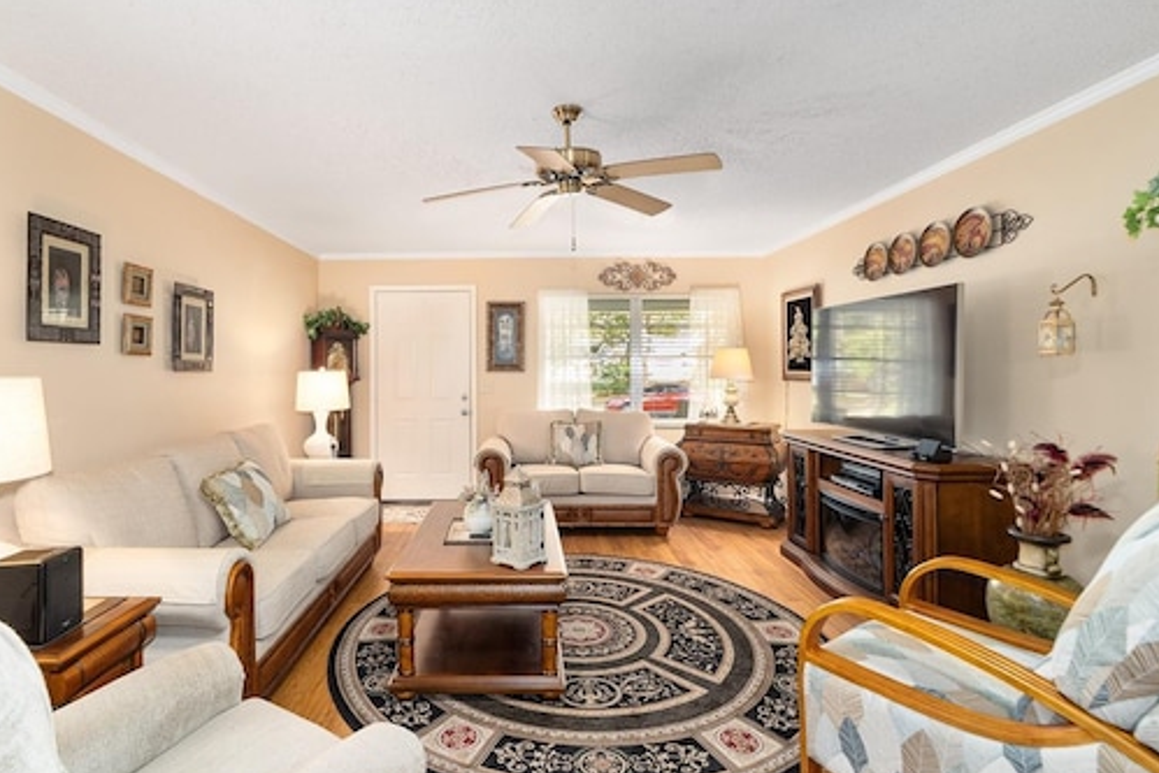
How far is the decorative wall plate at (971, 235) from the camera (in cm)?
300.4
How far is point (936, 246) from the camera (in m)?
3.254
